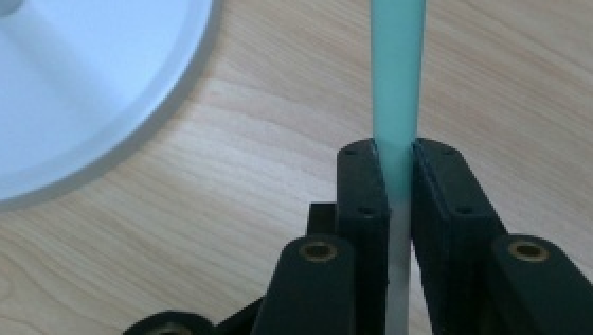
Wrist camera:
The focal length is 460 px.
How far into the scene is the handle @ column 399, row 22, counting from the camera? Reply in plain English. Measured from the camera, the handle @ column 399, row 22 is 8 cm away.
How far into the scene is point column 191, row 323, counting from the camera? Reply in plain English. Measured from the camera, point column 191, row 323 is 6 cm away.
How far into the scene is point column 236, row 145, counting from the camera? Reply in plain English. Measured from the camera, point column 236, row 145 is 21 cm away.
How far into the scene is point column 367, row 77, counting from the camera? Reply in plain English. Measured from the camera, point column 367, row 77 is 21 cm away.
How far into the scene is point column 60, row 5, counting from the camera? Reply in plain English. Measured from the camera, point column 60, row 5 is 24 cm away.
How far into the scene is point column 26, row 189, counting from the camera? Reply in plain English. Measured from the camera, point column 26, row 189 is 21 cm away.
